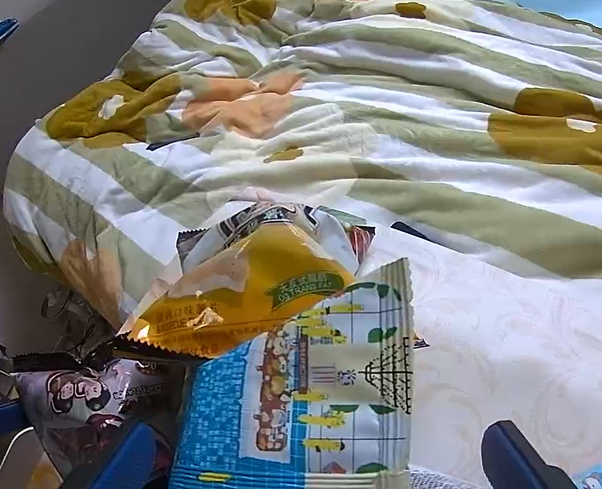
> So how far away from us is the cream floral sheet near (566,356) in this picture?
Options: 15.8cm | 34.4cm
15.8cm
> If I'm looking through this camera, how far away is the green striped floral quilt near (440,136)?
Options: 26.8cm | 102.0cm | 52.3cm
52.3cm
> what depth is the spot at pixel (56,268) at
Options: 72.9cm | 704.1cm | 155.3cm | 330.7cm
72.9cm
> I'd like the distance from the camera to the spot at pixel (397,292).
Options: 10.8cm | 6.5cm
10.8cm
> How much distance separates the camera from the spot at pixel (147,215)?
Options: 136.4cm | 30.9cm | 64.9cm
64.9cm
> Can you tell how far the spot at pixel (535,269) is from the camera?
Options: 7.1cm | 36.3cm | 12.2cm | 21.0cm
36.3cm
> the depth at the spot at pixel (76,213)?
Options: 47.5cm | 68.7cm
68.7cm
> What is the distance between the camera and the spot at pixel (279,2)?
Options: 56.1cm | 87.2cm | 135.5cm | 210.5cm
87.2cm
